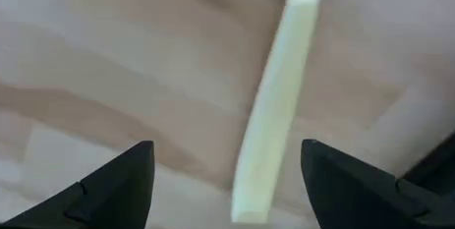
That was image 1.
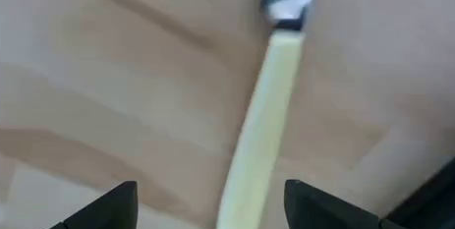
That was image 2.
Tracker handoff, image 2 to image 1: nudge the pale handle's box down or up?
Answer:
up
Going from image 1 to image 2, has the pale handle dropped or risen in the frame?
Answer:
dropped
